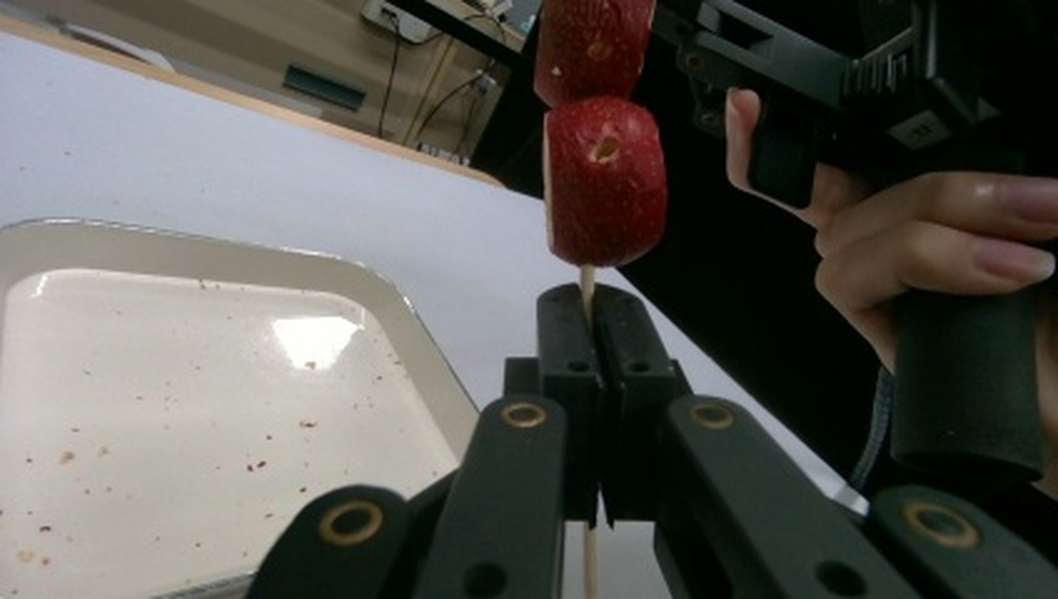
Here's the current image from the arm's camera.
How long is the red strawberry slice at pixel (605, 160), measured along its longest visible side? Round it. about 0.03 metres
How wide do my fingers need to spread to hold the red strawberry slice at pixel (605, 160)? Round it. about 0.02 metres
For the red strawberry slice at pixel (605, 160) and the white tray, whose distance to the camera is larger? the white tray
